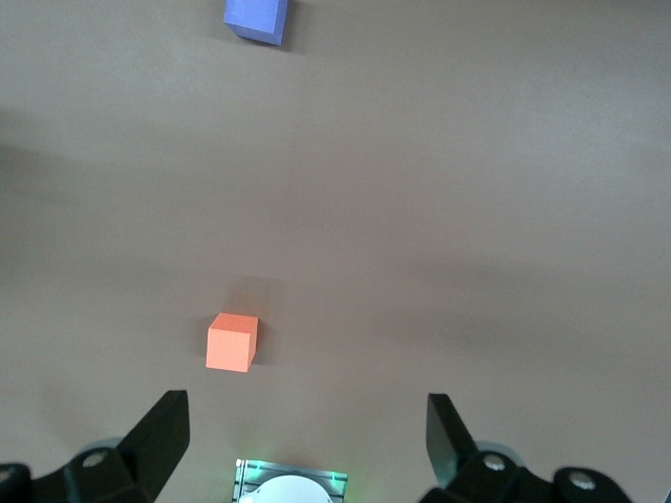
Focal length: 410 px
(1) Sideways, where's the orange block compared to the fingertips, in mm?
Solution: left: 135 mm
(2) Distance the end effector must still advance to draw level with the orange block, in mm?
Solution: 402 mm
